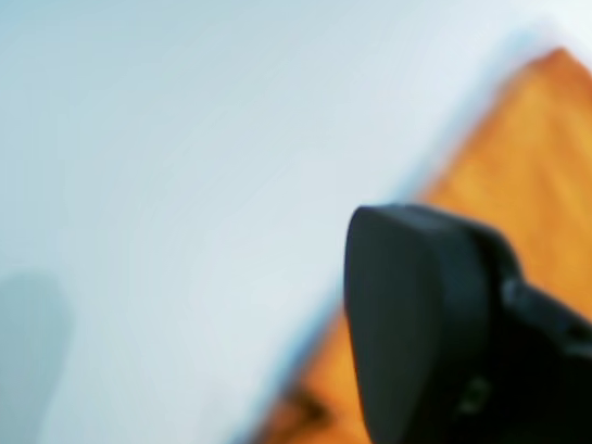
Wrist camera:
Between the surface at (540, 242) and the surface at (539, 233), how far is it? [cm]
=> 0.4 centimeters
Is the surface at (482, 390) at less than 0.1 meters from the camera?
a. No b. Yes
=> b
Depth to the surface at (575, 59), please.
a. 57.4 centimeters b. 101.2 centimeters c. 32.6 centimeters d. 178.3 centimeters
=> c
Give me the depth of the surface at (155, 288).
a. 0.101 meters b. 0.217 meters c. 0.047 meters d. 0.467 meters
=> b
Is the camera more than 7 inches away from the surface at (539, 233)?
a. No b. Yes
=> b
